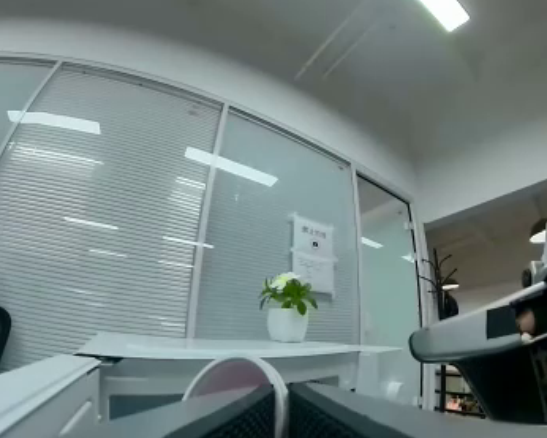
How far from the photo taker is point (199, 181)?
1.26 meters

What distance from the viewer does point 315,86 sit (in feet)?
7.22

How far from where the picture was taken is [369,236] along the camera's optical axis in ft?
6.23

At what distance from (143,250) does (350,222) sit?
1.41 metres

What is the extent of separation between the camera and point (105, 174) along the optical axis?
101.6 cm

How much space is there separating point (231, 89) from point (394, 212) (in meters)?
1.82

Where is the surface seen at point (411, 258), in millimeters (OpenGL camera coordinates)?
(1404, -359, -2179)

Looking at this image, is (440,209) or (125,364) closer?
(125,364)

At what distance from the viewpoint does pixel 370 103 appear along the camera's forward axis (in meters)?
2.53

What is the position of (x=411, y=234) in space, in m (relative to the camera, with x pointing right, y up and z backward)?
(1.473, -0.125, -2.328)

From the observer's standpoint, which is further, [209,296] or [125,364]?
[209,296]

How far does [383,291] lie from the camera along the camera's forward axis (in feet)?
5.84

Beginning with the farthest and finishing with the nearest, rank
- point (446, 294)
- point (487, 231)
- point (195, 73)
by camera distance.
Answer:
point (487, 231), point (446, 294), point (195, 73)

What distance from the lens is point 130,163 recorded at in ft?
3.60

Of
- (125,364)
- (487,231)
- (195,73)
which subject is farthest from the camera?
(487,231)

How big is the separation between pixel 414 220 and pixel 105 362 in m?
2.79

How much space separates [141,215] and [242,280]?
0.57 metres

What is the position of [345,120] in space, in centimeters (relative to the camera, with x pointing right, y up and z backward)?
(67.8, 96.5, -224.4)

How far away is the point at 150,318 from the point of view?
2.910 ft

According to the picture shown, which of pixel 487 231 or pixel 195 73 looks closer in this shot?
pixel 195 73

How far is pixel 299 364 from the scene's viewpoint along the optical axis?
247mm

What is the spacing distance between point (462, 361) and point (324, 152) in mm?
1916

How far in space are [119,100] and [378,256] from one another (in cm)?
211.3
